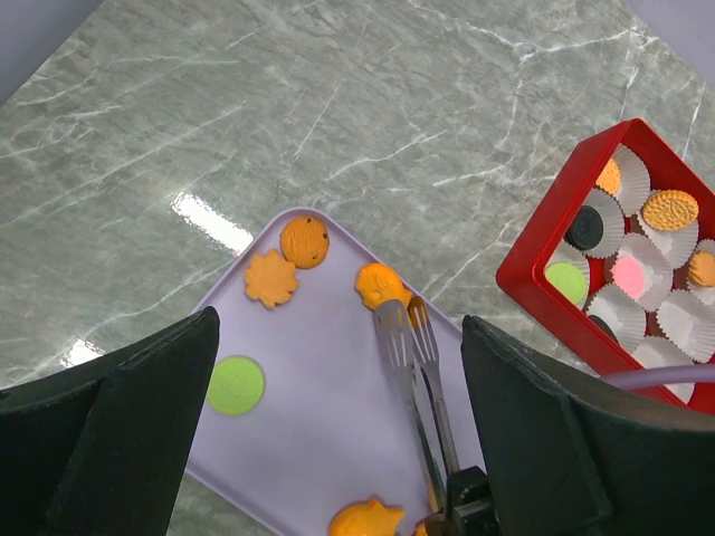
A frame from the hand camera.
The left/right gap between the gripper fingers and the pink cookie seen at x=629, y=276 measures 0.29 m right.
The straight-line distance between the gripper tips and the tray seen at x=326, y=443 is 0.24 m.
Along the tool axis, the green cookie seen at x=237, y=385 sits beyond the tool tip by 0.06 m.
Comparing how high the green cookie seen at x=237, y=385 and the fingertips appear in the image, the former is lower.
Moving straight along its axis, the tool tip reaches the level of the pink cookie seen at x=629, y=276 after 0.21 m.
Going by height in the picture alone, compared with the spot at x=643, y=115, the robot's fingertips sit lower.
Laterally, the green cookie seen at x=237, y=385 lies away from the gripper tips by 0.09 m left.
